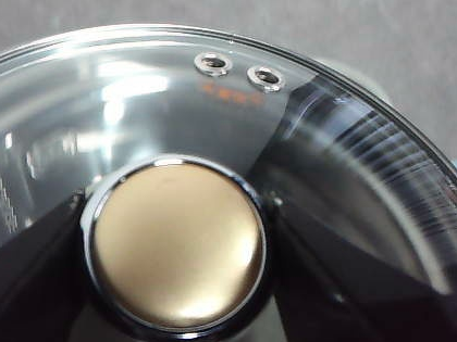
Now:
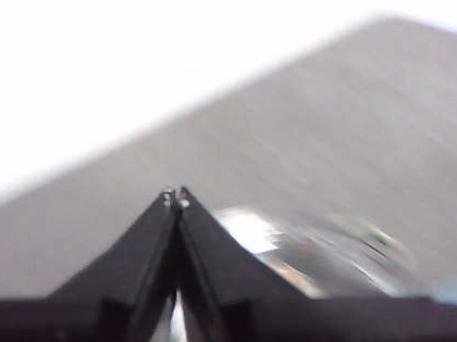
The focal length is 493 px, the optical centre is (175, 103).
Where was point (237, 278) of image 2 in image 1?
on the gripper
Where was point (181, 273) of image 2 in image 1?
on the gripper
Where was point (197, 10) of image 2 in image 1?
out of view
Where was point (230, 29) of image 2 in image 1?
out of view
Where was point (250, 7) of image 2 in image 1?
out of view
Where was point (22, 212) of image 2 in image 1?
out of view
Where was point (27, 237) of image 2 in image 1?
out of view
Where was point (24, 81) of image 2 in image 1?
out of view
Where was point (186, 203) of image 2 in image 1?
on the gripper
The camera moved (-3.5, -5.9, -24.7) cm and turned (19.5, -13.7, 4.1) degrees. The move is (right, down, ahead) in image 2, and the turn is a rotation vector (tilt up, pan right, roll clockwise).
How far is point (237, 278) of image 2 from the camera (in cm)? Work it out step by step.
Same point in image 1: it moves with the camera, so can't triangulate
Estimated depth ~ 8.3 cm
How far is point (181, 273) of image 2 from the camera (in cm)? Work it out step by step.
Same point in image 1: it moves with the camera, so can't triangulate
Estimated depth ~ 10.9 cm
